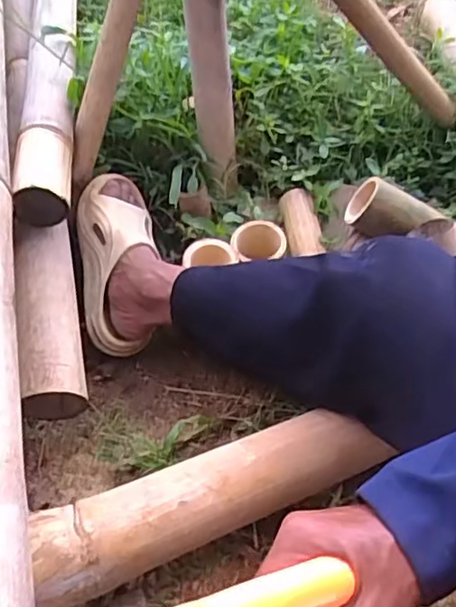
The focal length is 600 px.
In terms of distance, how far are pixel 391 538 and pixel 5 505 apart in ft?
0.926

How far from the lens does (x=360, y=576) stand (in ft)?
1.068

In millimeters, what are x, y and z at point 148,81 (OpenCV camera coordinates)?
(-120, -341, 939)

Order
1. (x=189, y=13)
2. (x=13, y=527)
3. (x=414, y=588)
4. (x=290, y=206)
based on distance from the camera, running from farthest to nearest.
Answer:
(x=290, y=206) > (x=189, y=13) > (x=13, y=527) > (x=414, y=588)

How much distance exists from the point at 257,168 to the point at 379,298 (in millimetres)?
439

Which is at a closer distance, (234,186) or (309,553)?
(309,553)

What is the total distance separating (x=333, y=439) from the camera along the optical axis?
2.221 ft

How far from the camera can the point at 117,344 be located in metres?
0.836

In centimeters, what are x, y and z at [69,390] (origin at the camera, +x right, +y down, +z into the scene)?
(-16.2, 8.9, 63.9)

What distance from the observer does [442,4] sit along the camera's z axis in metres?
1.067

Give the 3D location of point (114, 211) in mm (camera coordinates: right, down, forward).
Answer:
(-157, -129, 858)

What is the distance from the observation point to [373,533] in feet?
1.119

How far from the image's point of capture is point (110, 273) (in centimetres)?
82.7

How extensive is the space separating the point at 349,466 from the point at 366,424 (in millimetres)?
54

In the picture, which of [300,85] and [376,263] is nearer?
[376,263]

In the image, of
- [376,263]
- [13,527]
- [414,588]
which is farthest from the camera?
[376,263]

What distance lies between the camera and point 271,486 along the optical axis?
649 mm

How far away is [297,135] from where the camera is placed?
0.998 meters

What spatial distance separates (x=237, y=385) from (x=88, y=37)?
0.551 meters

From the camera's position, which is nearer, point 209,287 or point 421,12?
point 209,287

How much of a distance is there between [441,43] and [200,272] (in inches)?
21.55

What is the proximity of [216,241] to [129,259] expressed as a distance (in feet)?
0.395

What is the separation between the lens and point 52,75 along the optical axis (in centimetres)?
84.9
